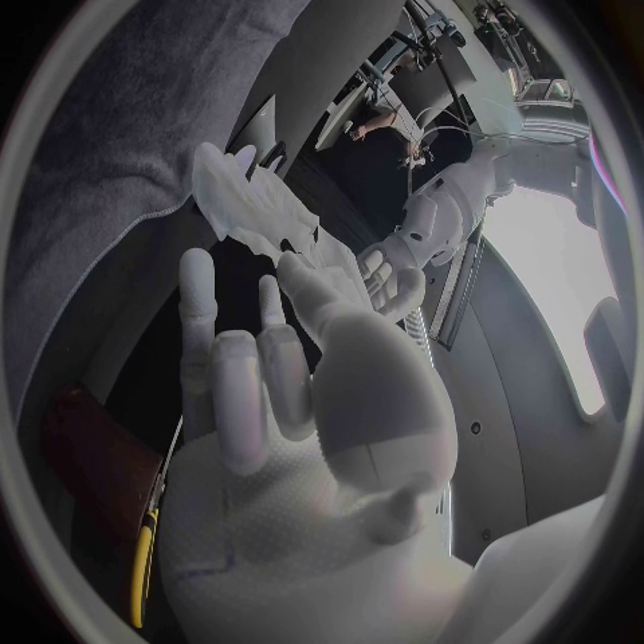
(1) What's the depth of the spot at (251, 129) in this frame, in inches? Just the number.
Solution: 7
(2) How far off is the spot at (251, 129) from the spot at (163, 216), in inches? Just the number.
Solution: 6
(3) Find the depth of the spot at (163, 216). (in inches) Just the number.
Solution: 5
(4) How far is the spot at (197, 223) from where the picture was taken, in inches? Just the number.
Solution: 9
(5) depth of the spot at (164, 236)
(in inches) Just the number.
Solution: 6
